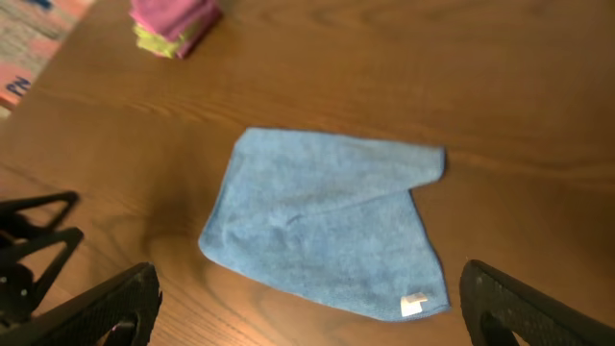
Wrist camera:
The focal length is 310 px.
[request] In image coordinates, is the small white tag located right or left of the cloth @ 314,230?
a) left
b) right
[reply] b
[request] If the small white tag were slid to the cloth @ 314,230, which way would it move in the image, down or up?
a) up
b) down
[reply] a
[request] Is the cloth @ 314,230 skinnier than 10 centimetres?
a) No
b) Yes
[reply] a
